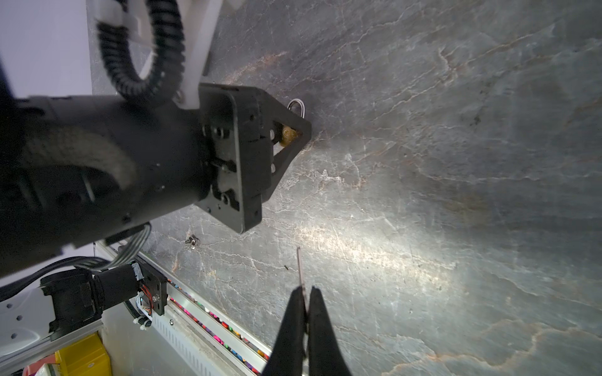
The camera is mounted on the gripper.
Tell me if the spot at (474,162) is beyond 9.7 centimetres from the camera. yes
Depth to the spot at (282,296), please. Close to 23 centimetres.
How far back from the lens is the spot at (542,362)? It's roughly 12 centimetres from the lens.
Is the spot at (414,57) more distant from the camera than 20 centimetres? no
